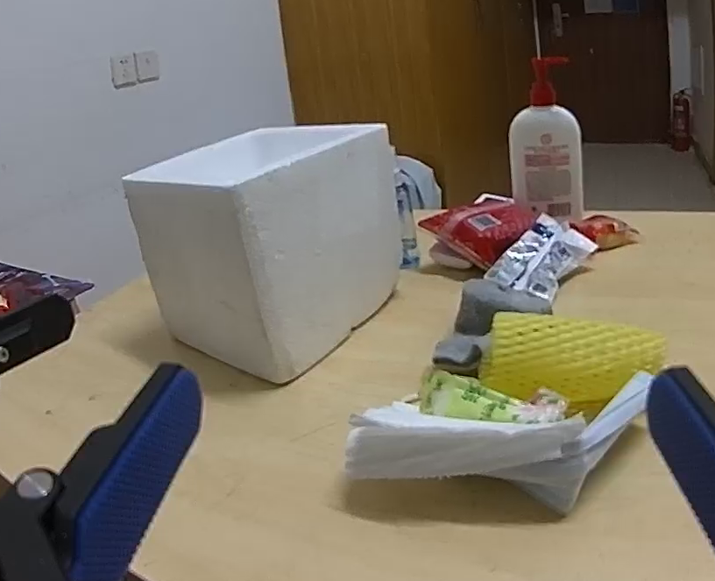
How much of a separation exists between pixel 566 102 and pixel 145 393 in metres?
4.290

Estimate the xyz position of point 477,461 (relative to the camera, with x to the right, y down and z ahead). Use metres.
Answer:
(0.056, 0.085, 0.251)

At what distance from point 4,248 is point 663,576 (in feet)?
4.231

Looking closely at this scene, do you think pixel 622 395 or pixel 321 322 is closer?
pixel 622 395

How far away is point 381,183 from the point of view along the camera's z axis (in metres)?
0.455

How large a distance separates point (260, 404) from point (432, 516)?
0.549 ft

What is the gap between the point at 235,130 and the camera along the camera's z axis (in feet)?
5.655

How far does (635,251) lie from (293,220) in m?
0.356

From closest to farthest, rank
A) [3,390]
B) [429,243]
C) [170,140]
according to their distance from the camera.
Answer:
1. [3,390]
2. [429,243]
3. [170,140]

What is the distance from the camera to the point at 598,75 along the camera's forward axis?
356.1cm

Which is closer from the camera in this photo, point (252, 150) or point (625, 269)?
point (625, 269)

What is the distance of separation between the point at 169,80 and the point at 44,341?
4.823ft

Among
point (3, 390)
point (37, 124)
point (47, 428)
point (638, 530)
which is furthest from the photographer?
point (37, 124)

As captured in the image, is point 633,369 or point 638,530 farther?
point 633,369

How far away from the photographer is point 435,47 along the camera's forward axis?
171.3 cm

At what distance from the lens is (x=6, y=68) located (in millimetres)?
965

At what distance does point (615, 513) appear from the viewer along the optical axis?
24.4cm

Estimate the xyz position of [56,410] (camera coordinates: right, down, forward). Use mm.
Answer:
(-263, 112, 409)

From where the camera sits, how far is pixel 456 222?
518 millimetres

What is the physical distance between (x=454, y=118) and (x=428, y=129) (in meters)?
0.190

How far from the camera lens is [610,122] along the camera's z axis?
12.086ft

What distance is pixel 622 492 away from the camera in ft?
0.835

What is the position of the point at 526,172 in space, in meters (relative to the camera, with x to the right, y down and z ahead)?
(0.185, -0.128, 0.560)
